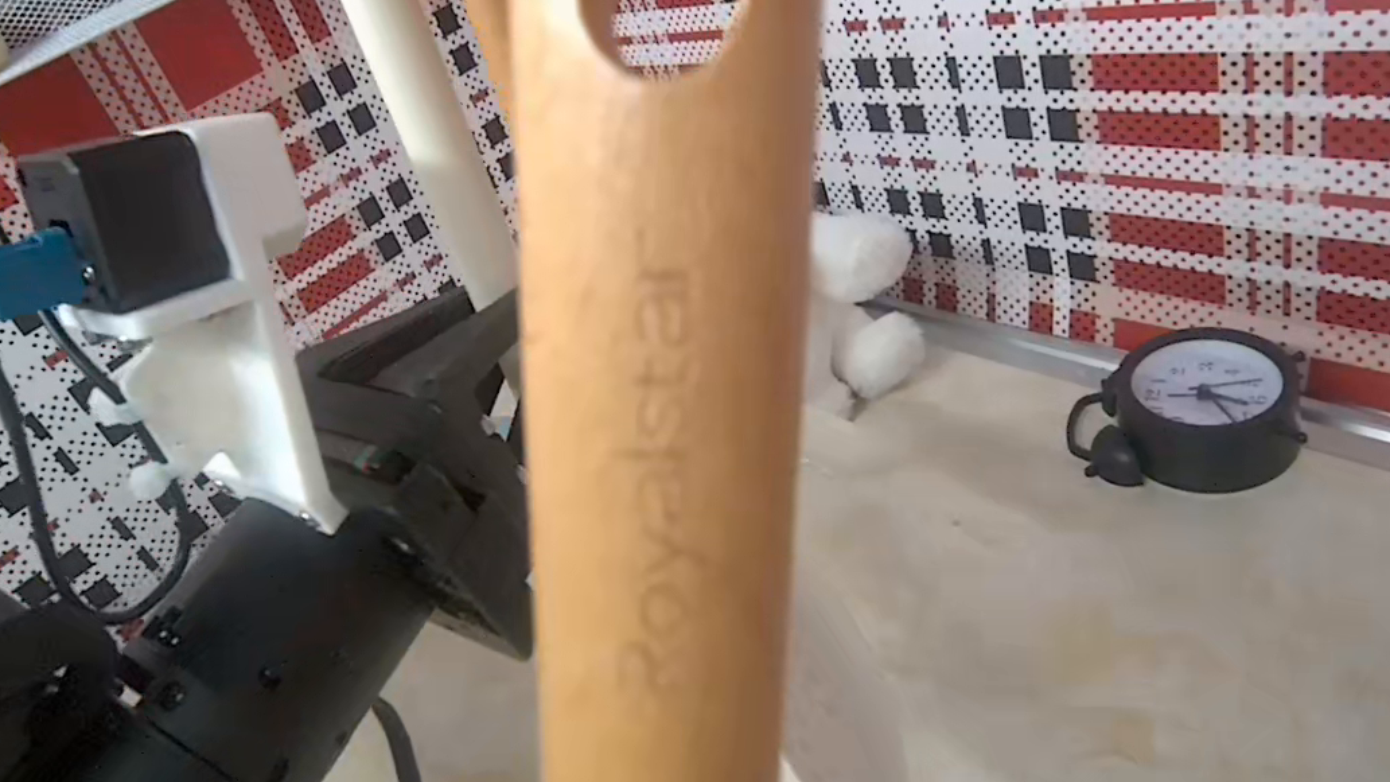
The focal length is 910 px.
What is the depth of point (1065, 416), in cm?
56.3
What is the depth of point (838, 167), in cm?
73.1
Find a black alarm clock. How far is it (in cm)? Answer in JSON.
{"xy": [1199, 396], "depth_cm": 49.2}
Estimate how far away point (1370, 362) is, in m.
0.511
